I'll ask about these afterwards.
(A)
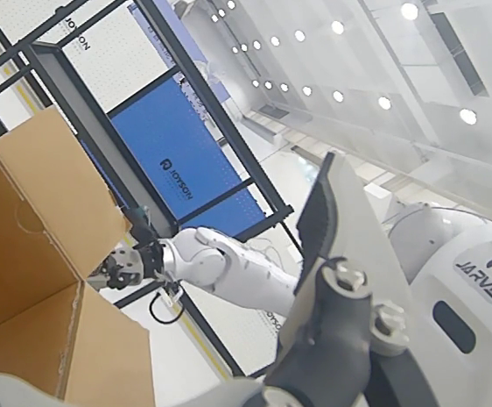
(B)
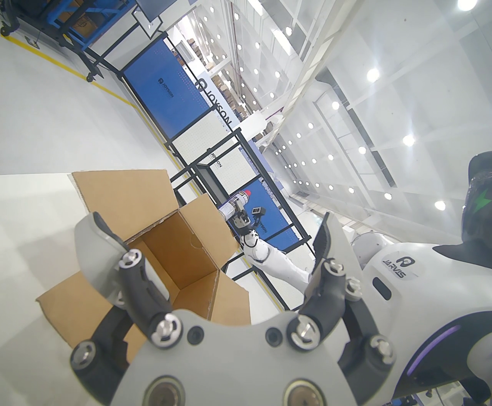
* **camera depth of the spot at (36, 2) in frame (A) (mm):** 2649
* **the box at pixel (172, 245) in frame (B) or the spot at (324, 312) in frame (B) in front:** spot at (324, 312) in frame (B)
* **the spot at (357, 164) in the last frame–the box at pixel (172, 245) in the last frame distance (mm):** 6449
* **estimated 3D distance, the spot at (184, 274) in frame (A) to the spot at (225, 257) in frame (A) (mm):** 83
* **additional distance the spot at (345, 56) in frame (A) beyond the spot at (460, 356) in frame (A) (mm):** 6378
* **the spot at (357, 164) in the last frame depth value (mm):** 5484
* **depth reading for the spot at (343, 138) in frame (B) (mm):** 5373
